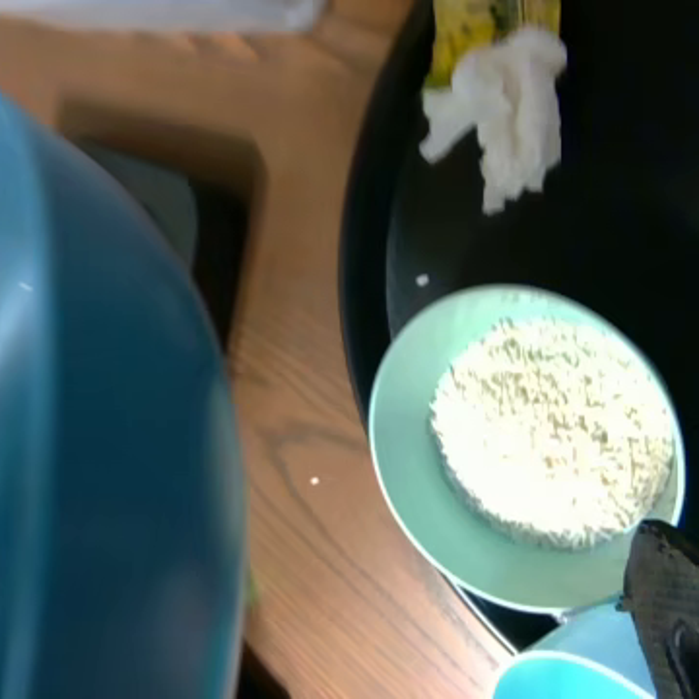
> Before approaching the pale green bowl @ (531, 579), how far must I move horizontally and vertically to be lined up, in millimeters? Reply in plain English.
86 mm right and 111 mm down to line up with the pale green bowl.
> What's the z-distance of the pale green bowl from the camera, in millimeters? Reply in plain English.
It's 242 mm away.
